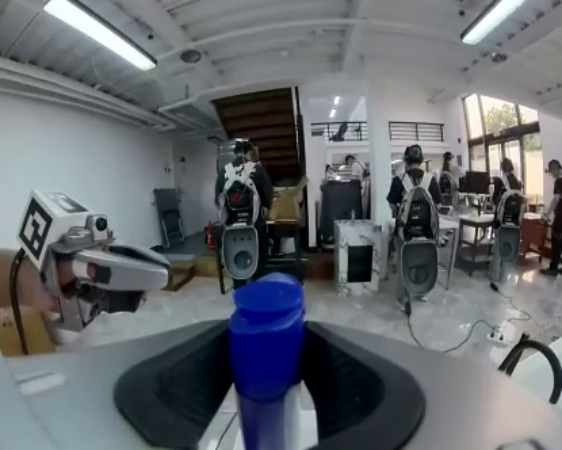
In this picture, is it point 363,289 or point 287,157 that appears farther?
point 287,157

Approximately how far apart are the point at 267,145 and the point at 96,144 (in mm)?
2862

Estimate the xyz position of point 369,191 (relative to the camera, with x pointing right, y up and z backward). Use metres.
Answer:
(1.330, 0.499, -2.939)

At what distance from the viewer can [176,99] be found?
2724 millimetres

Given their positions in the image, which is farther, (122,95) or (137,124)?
(137,124)

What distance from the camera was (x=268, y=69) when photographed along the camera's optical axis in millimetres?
2389

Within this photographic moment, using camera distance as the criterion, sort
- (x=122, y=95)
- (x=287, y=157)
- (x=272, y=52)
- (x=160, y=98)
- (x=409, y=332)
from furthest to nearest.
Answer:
(x=287, y=157) → (x=160, y=98) → (x=122, y=95) → (x=272, y=52) → (x=409, y=332)

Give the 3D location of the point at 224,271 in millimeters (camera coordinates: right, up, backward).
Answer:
(-795, -658, -2759)

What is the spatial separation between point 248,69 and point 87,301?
3097 mm

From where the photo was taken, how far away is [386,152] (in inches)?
90.94

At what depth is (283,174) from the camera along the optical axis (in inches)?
170.00

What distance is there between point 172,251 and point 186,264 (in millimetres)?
617

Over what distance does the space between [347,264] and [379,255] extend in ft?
1.21

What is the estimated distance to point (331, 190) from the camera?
2.79 metres

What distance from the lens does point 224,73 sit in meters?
2.38

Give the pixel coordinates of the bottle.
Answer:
(267, 423)

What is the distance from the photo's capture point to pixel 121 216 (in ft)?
8.56

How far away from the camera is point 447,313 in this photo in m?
1.62
